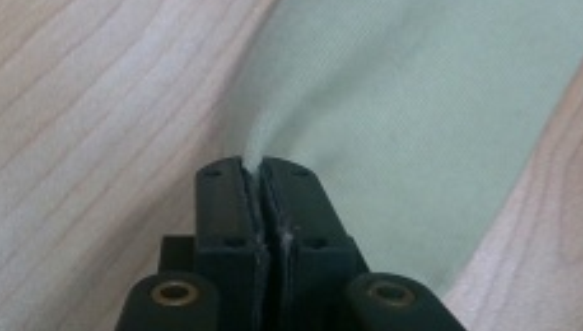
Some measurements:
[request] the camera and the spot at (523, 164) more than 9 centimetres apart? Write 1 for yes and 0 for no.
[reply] 1
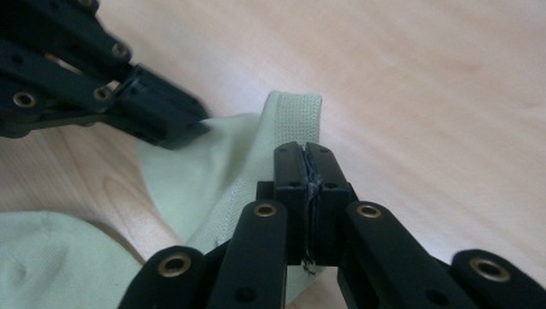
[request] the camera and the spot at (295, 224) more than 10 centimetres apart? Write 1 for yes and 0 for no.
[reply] 0
